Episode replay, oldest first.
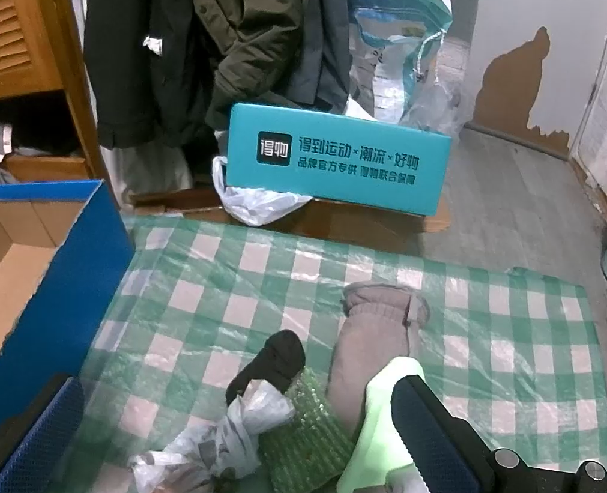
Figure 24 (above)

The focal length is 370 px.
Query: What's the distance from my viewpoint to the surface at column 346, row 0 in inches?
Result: 17.2 inches.
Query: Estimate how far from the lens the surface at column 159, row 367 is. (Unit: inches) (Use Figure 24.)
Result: 12.6 inches.
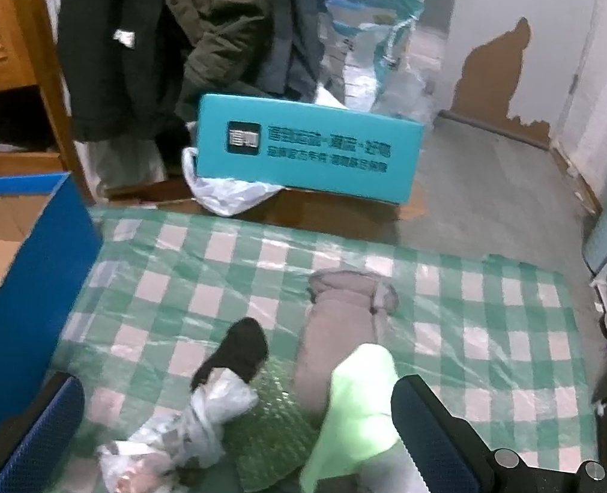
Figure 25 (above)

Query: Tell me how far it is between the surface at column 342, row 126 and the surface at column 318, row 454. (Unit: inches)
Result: 17.6 inches.
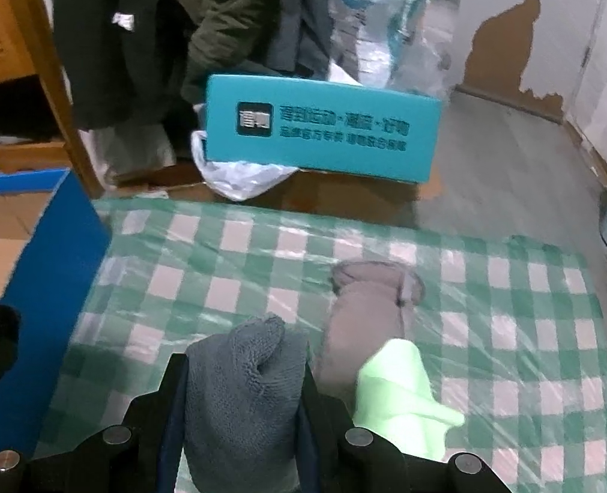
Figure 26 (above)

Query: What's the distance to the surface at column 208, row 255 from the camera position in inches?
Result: 14.9 inches.
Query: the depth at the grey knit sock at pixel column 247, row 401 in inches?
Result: 3.7 inches.
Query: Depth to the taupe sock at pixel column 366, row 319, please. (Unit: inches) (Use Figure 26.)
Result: 12.0 inches.
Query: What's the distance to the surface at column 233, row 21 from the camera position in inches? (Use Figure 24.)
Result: 22.0 inches.
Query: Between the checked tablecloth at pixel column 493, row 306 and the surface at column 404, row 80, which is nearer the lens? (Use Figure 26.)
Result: The checked tablecloth at pixel column 493, row 306.
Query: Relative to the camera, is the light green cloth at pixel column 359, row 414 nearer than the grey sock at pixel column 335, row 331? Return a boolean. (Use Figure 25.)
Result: True
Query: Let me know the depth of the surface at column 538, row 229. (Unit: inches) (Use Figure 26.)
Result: 38.6 inches.
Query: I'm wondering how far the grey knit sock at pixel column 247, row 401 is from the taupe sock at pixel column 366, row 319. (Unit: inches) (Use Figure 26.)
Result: 8.8 inches.
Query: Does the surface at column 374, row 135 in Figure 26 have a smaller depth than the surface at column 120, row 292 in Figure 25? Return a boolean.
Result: False
